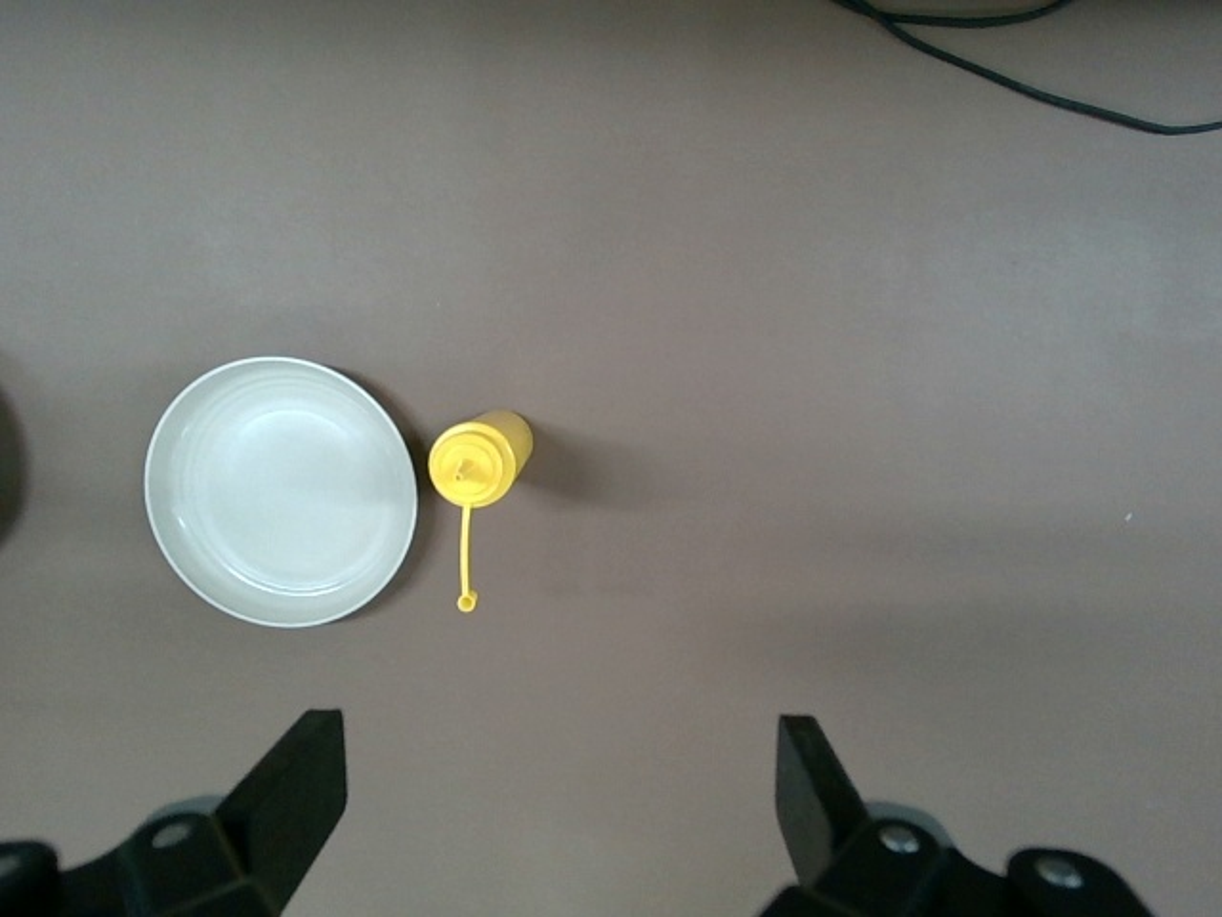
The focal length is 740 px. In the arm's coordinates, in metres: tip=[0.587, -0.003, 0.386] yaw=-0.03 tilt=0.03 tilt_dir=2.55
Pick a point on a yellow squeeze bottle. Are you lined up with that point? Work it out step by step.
Yellow squeeze bottle: pixel (478, 459)
Going straight down, the gripper lands at: (609, 490)
Offset right in the image: about -0.066 m
Offset up in the image: about 0.038 m
Image right, in the arm's axes = (cos(yaw), sin(yaw)) = (cos(-0.03), sin(-0.03)) = (1.000, -0.030)
Image up, in the arm's axes = (-sin(yaw), cos(yaw)) = (0.030, 1.000)
Move = offset right * image right + offset up * image up = -0.066 * (1.000, -0.030) + 0.038 * (0.030, 1.000) = (-0.065, 0.040) m
New position = tip + move = (0.587, -0.003) + (-0.065, 0.040) = (0.522, 0.037) m
Length of the move = sqrt((-0.065)^2 + 0.040^2) = 0.076 m
Lined up (within 0.02 m)? 0.076 >= 0.02, so no
